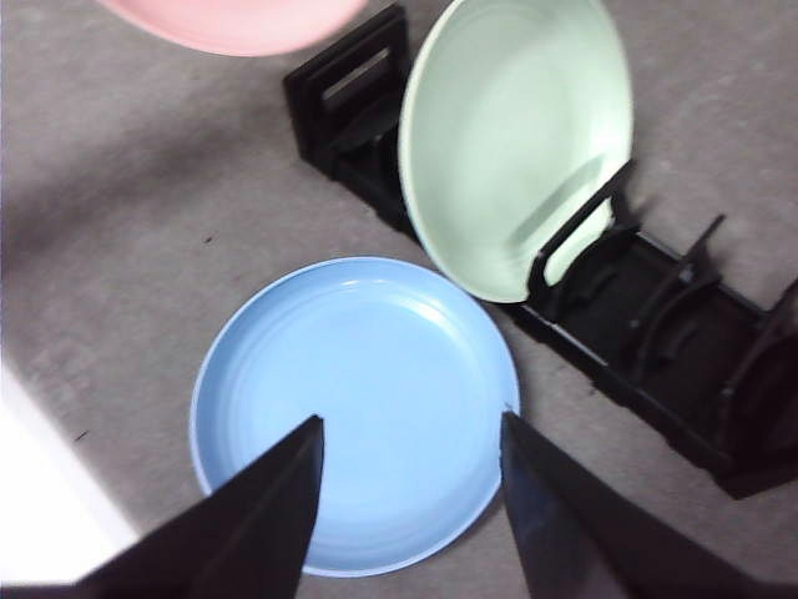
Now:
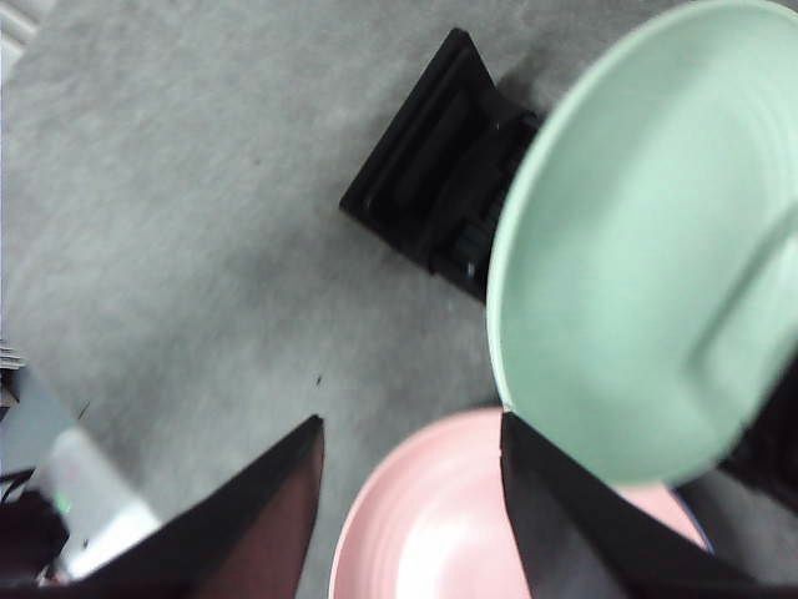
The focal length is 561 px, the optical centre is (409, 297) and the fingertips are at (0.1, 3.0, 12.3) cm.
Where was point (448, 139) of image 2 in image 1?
[370, 80]
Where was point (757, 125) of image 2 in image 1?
[573, 90]
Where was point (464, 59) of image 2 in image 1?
[395, 23]
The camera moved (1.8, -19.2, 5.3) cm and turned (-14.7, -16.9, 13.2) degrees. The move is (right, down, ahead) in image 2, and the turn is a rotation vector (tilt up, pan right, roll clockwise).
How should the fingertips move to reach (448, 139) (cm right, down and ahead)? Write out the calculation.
In image 1: (370, 80)
Lens distortion: small
Without the rotation = (370, 80) rotated by (14.7, 16.9, -13.2) degrees = (468, -114)
Parallax in y = -114 - 139 = -253 px
Pixels from centre = -114 - 297 = -411 px
Depth = (focal length * move down - pixels from centre * move ahead) / parallax = (561 * (-19.2) - (-411) * 5.3) / (-253) = (-10771.2 - (-2178.3)) / (-253) = -8592.9 / (-253) = 34.0 cm
Right of the camera = (x - centre x) * depth / focal length = (448 - 409) * 34.0 / 561 = 2.4 cm
Down from the camera = (y - centre y) * depth / focal length = (139 - 297) * 34.0 / 561 = -9.6 cm
Offset = (right, down, depth) - fingertips = (2.4, -9.6, 34.0) - (0.1, 3.0, 12.3) = (2.3, -12.6, 21.7) cm
Between the fingers? no
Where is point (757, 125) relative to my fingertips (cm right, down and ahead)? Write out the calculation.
In image 1: (573, 90)
Lens distortion: small
Without the rotation = (573, 90) rotated by (14.7, 16.9, -13.2) degrees = (731, -211)
Parallax in y = -211 - 125 = -336 px
Pixels from centre = -211 - 297 = -508 px
Depth = (focal length * move down - pixels from centre * move ahead) / parallax = (561 * (-19.2) - (-508) * 5.3) / (-336) = (-10771.2 - (-2692.4)) / (-336) = -8078.8 / (-336) = 24.0 cm
Right of the camera = (x - centre x) * depth / focal length = (757 - 409) * 24.0 / 561 = 14.9 cm
Down from the camera = (y - centre y) * depth / focal length = (125 - 297) * 24.0 / 561 = -7.4 cm
Offset = (right, down, depth) - fingertips = (14.9, -7.4, 24.0) - (0.1, 3.0, 12.3) = (14.8, -10.4, 11.7) cm
Between the fingers? no
